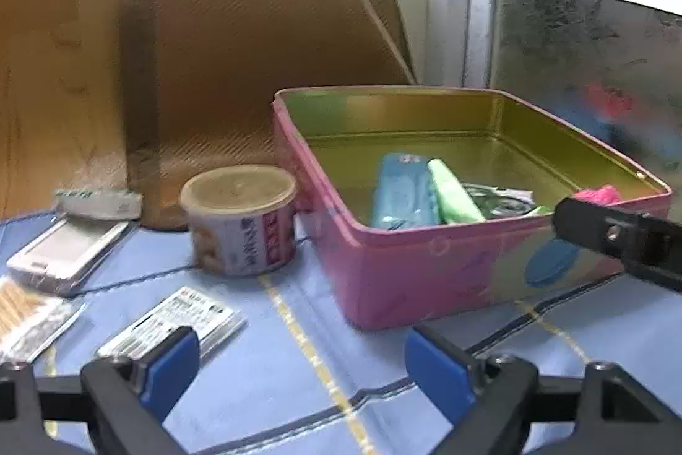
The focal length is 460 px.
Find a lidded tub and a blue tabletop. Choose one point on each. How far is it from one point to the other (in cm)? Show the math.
Lidded tub: pixel (242, 216), depth: about 30.7 cm
Blue tabletop: pixel (310, 396), depth: about 23.6 cm
Difference in the image plane: about 10.8 cm
Depth difference = 30.7 - 23.6 = 7.1 cm
Straight-line distance = sqrt(difference in the image plane^2 + depth difference^2) = sqrt(10.8^2 + 7.1^2) = 12.9 cm
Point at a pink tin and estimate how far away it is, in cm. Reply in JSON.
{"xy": [421, 272], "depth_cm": 26.2}
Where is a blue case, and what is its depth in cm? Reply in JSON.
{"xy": [400, 191], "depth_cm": 36.2}
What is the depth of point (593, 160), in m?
0.409
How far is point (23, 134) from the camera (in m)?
0.447
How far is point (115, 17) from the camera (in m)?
0.444
